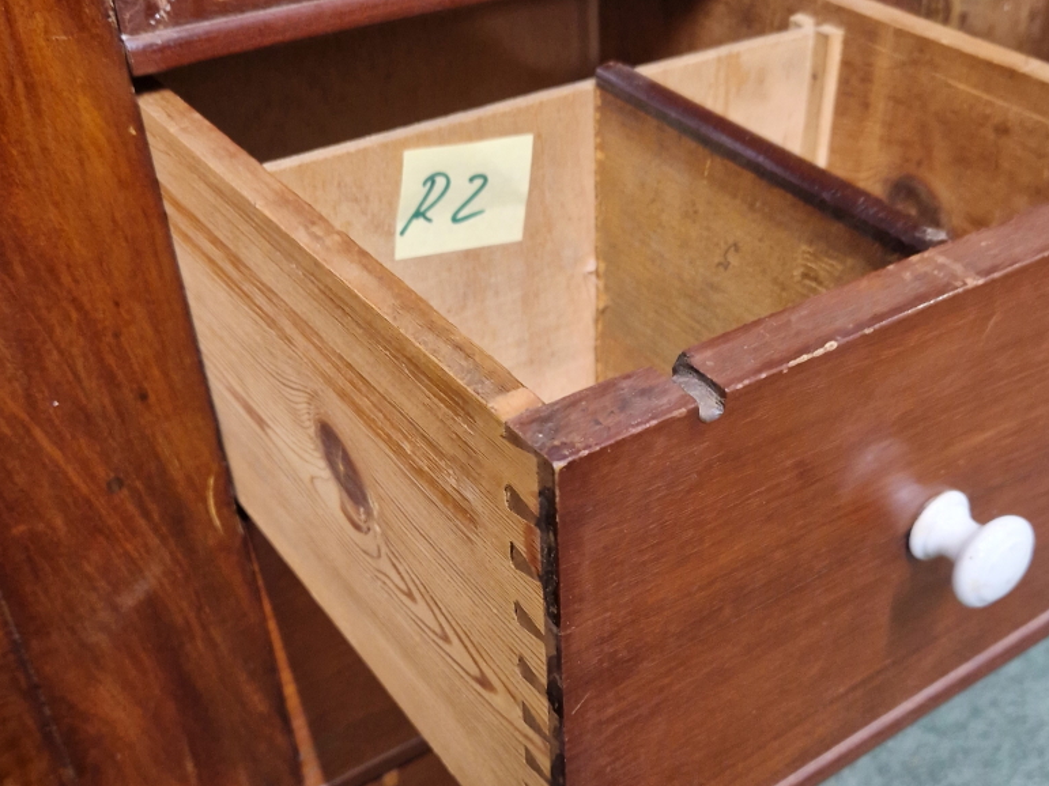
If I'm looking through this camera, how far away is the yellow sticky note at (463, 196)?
96.6 cm
